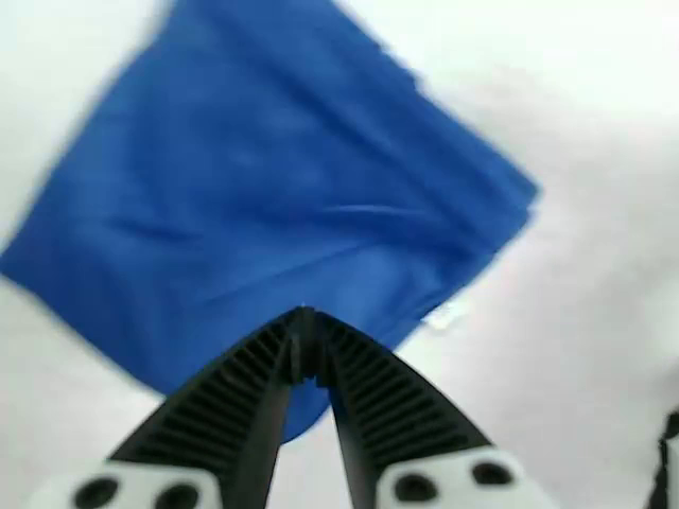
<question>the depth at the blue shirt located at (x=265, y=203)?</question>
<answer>19.8 cm.</answer>
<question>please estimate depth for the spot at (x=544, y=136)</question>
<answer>18.5 cm.</answer>
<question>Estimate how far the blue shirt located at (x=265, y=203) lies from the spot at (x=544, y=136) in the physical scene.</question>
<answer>11.3 cm.</answer>
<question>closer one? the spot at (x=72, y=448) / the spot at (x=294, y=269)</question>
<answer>The spot at (x=294, y=269).</answer>
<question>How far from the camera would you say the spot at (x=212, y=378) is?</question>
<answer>10.1 cm.</answer>
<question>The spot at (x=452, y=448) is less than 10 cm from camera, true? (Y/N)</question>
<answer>Y.</answer>
